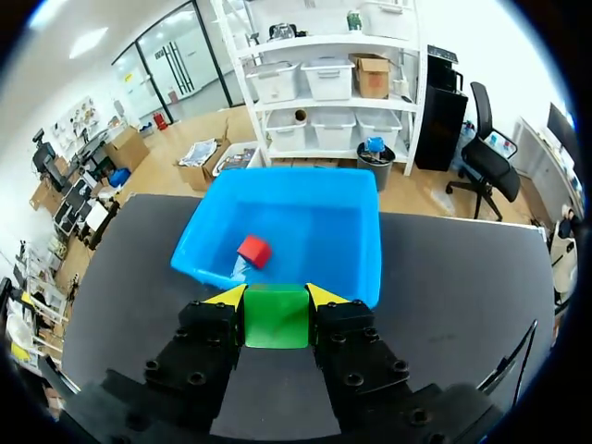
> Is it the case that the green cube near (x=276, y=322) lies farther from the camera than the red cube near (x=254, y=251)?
No
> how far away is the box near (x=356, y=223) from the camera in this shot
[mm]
260 mm
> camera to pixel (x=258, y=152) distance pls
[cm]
145 cm
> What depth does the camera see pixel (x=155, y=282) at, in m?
0.27 m
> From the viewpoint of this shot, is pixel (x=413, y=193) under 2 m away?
Yes
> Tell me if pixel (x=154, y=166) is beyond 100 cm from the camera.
Yes
